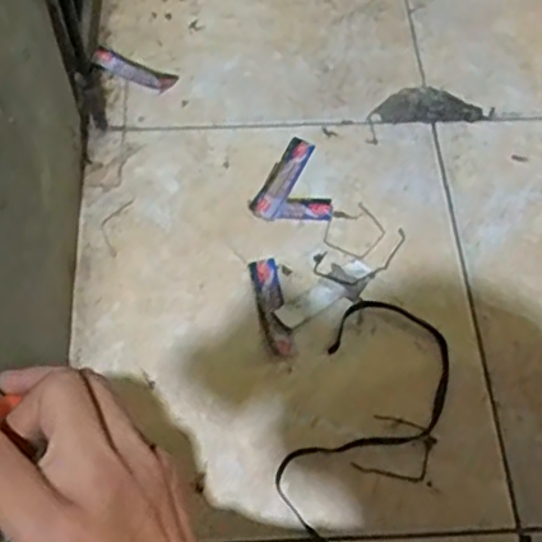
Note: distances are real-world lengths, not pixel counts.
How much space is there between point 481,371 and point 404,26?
0.420 m

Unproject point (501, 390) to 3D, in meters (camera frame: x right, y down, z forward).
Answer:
(0.189, 0.098, 0.588)

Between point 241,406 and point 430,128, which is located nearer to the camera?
point 241,406

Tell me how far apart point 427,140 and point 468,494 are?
0.351 metres

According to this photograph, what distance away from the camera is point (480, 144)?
0.725 metres

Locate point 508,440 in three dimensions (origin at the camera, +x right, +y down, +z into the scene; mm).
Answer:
(187, 134, 568)

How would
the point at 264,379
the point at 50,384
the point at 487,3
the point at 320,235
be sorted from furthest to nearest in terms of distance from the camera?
the point at 487,3 → the point at 320,235 → the point at 264,379 → the point at 50,384

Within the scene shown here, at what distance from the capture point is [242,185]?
68.4cm

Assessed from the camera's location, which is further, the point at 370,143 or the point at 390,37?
the point at 390,37

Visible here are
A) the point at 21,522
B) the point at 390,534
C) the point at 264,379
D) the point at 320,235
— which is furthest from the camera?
the point at 320,235

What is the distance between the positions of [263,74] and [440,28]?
20.7 cm

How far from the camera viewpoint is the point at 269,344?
0.604 metres

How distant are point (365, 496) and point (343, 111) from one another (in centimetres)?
38.5

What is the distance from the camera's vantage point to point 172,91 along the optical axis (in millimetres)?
748

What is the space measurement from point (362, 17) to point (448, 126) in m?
0.179

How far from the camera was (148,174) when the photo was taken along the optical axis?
69.8cm

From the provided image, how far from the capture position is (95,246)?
0.651 meters

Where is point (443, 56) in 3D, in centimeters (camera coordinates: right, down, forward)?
(18.6, -23.1, 77.4)

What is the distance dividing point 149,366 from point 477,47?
491 mm

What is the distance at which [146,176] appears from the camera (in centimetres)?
69.7

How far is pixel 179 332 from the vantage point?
0.604 metres

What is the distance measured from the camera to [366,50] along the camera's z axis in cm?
78.5

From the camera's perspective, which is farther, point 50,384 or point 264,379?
point 264,379
